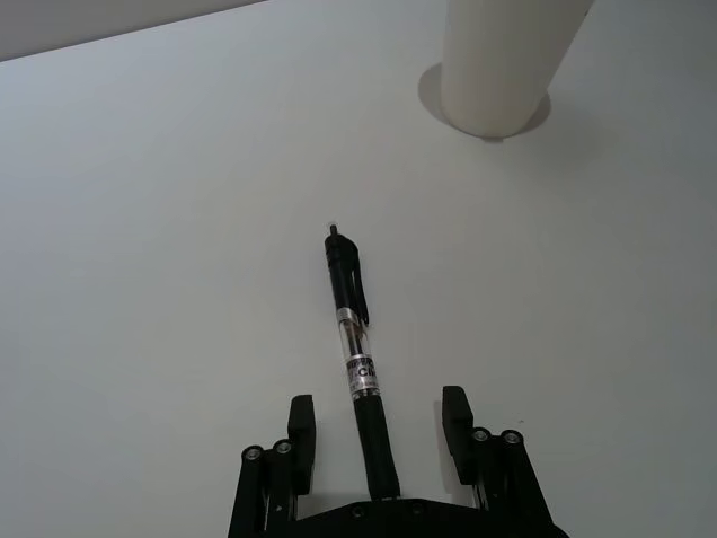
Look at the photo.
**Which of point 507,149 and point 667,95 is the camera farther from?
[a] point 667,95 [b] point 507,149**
[a] point 667,95

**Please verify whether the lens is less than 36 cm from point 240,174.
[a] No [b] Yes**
[b] Yes

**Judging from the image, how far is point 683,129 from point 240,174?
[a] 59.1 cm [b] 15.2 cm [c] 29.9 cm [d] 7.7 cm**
[c] 29.9 cm

